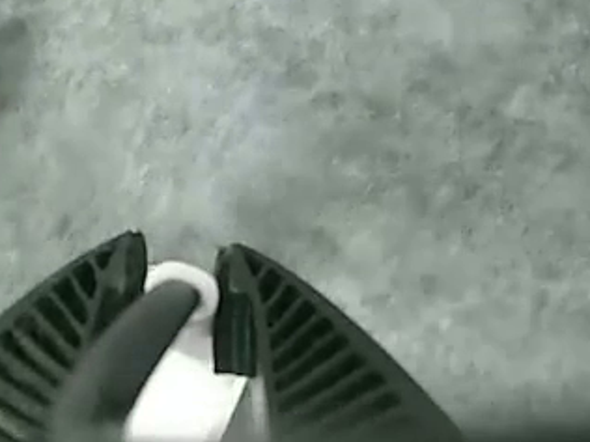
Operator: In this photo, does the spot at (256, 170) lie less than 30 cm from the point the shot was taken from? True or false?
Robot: true
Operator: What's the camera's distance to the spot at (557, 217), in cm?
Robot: 16.5 cm
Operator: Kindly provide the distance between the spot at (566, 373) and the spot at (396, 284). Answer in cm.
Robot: 3.4 cm
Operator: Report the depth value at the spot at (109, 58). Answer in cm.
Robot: 17.2 cm
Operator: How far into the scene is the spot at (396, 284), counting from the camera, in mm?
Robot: 169 mm
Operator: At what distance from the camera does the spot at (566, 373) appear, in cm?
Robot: 16.6 cm
